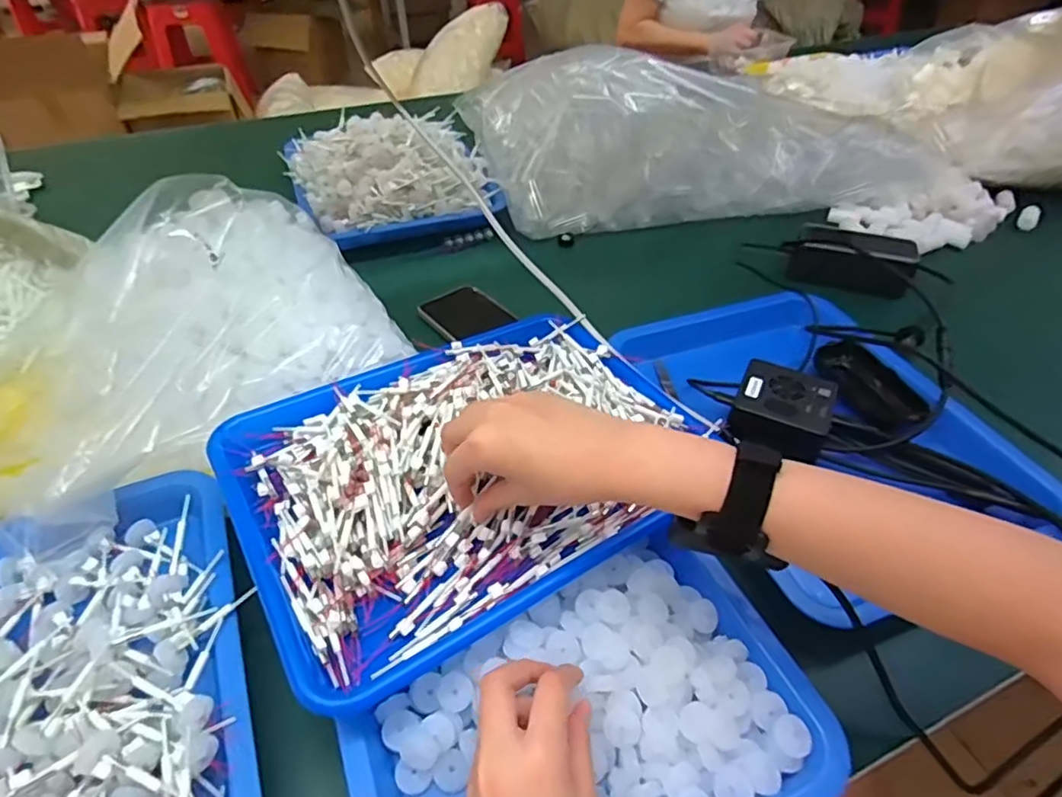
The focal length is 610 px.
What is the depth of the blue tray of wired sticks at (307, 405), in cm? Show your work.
Opposite edges: (241, 552), (669, 398)
Actual span ≈ 34.4 cm
Span in pixels = √((669 - 241)² + (552 - 398)²) = 455 px
Depth = focal length · actual span / span in pixels = 610 · 34.4 / 455 = 46.1 cm
